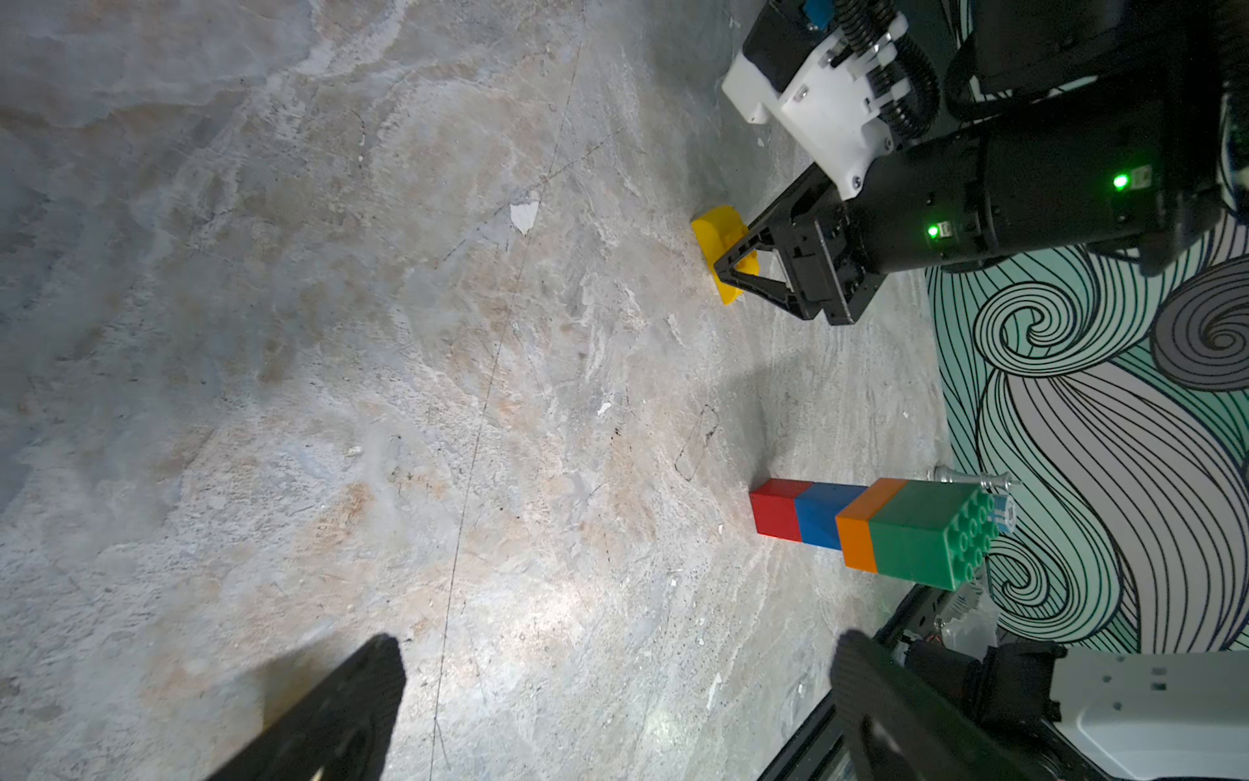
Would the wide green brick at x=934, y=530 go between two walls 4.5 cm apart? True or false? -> False.
